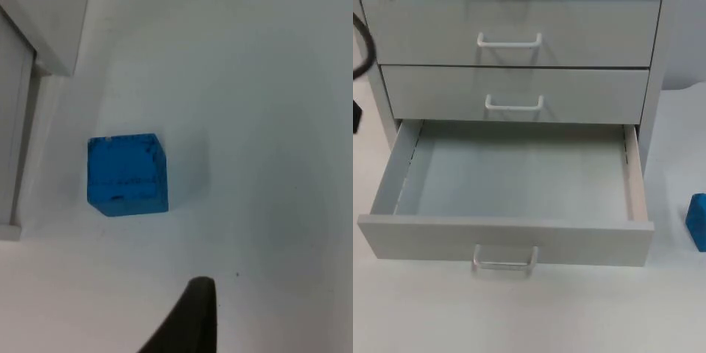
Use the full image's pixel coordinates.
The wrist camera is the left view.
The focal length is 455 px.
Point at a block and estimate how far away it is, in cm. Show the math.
Location: (128, 175)
Edges: (87, 178), (166, 172)
Size in the image = √((166 − 87)² + (178 − 172)²) = 79 px
True size ≈ 6.2 cm
Depth = focal length × true size ÷ size in the image = 455 × 6.2 ÷ 79 = 35.7 cm
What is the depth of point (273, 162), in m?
0.384
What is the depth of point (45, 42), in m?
0.360
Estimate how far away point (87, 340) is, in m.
0.343
